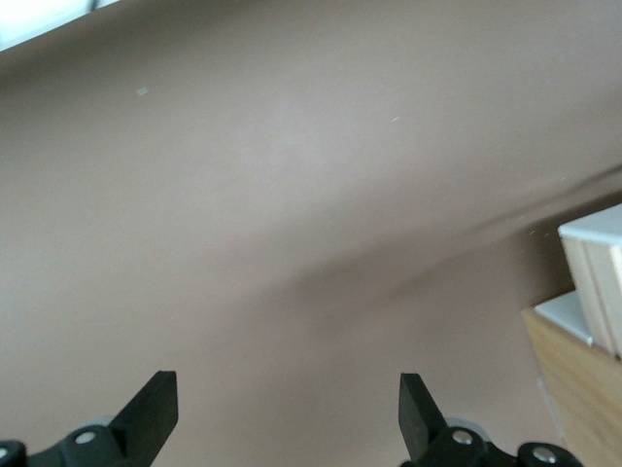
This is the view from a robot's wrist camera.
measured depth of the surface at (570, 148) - 45.4 cm
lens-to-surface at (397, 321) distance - 48.9 cm
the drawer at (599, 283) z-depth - 36.4 cm
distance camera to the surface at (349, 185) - 46.1 cm
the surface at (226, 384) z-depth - 50.3 cm
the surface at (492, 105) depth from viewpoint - 44.6 cm
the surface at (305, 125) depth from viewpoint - 44.9 cm
